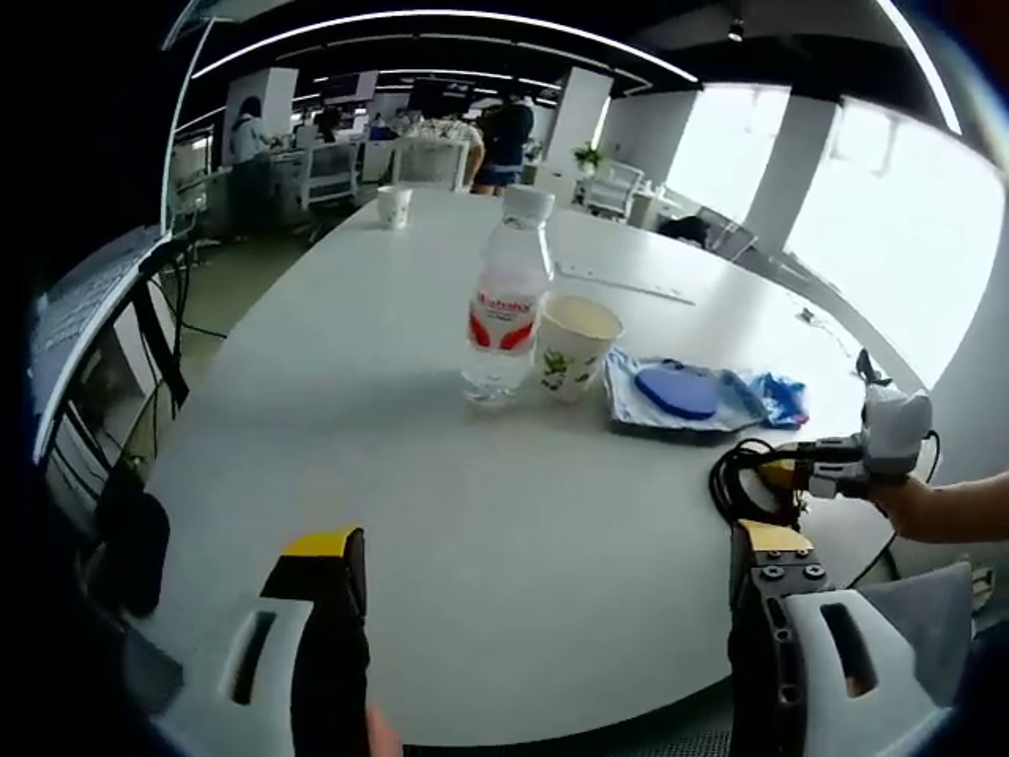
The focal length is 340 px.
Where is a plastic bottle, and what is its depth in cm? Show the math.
Position in the image: (516, 275)
Edges: (476, 288), (539, 303)
Apparent size = sqrt((539 - 476)**2 + (303 - 288)**2) = 65 px
Physical size ~ 4.3 cm
Depth = focal length * physical size / apparent size = 340 * 4.3 / 65 = 22.5 cm
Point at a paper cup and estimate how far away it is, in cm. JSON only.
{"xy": [394, 197], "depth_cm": 52.0}
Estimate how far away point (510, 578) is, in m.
0.182
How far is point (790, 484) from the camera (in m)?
0.260
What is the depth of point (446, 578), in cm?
17.3
